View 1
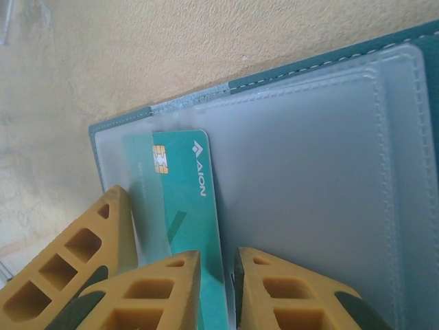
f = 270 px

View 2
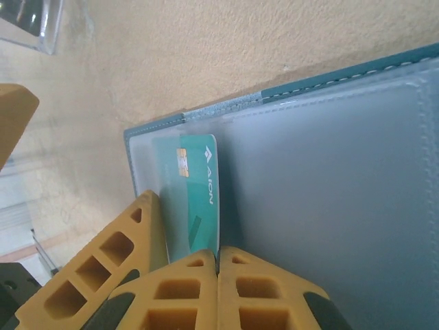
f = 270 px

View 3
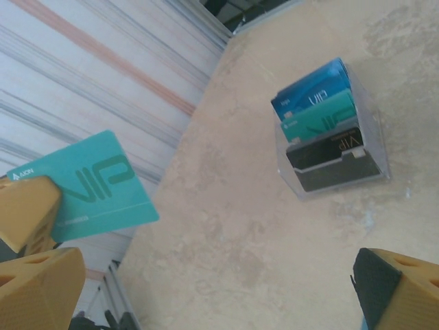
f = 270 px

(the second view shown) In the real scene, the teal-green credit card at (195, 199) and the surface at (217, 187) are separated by 1.6 cm, point to point.
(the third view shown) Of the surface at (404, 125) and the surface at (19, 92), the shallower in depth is the surface at (404, 125).
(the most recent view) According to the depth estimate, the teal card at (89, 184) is 14.5 cm from the camera.
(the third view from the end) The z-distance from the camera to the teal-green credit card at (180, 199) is 10.2 cm.
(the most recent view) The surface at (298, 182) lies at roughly 32.3 cm from the camera.
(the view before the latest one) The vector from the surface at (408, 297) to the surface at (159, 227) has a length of 9.0 cm.
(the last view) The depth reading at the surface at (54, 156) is 14.3 cm.
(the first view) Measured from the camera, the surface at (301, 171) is 7.3 cm away.
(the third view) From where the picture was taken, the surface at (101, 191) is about 14.5 cm away.
